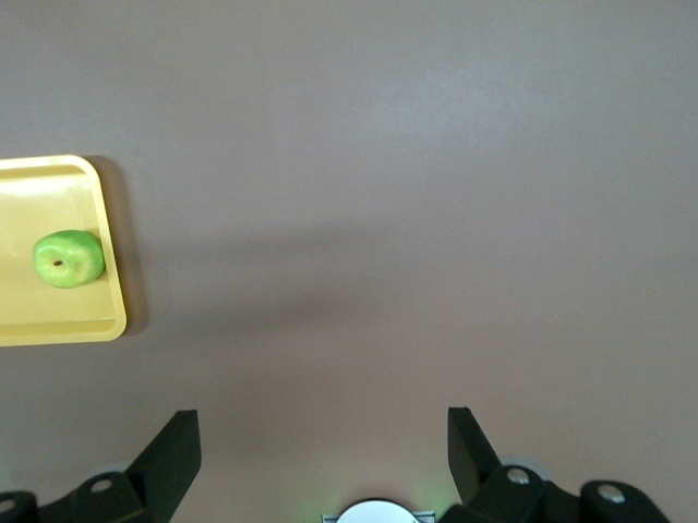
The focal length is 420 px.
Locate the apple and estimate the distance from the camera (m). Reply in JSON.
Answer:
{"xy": [69, 257], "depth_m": 0.540}

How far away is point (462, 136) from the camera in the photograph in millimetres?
546

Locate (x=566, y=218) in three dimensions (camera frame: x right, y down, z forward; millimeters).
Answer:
(289, -60, 564)

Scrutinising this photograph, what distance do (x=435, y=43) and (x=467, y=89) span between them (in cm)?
7.0

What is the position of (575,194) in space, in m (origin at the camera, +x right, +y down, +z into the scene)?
(0.297, -0.091, 0.556)

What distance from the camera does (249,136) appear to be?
0.560m

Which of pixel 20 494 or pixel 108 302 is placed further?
pixel 108 302

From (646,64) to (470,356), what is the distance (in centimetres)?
43.8

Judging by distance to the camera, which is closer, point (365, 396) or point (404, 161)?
point (404, 161)

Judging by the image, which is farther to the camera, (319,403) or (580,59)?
(319,403)

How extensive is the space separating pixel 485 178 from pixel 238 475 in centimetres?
60.0

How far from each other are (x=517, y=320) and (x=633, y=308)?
0.161 m

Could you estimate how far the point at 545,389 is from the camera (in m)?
0.623

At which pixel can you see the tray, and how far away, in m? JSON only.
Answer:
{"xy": [67, 328], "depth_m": 0.617}

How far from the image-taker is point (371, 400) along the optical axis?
641mm

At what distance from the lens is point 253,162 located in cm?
56.8

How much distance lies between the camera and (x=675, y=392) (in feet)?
2.013

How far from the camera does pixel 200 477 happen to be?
0.691 metres

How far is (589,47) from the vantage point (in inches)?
20.26
